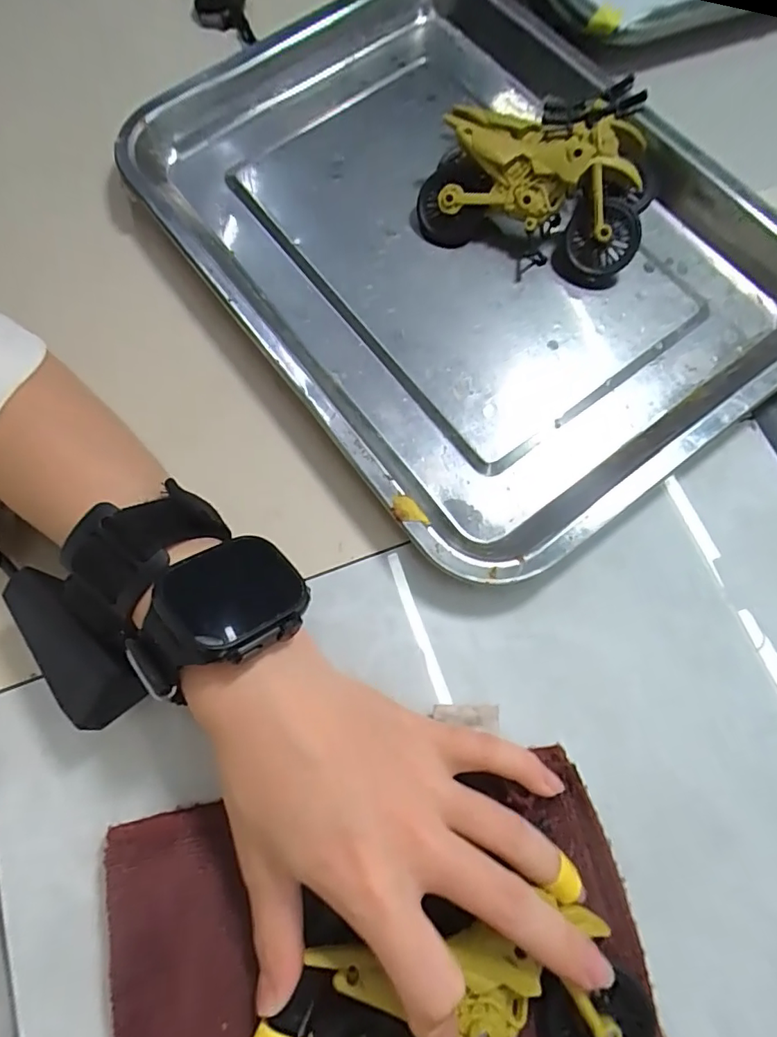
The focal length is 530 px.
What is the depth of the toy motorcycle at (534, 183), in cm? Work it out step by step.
Endpoints: (417, 196), (652, 196)
Real size: about 13.1 cm
Size in pixels = 652 - 417 = 235 px
Distance = focal length * real size / size in pixels = 530 * 13.1 / 235 = 29.5 cm
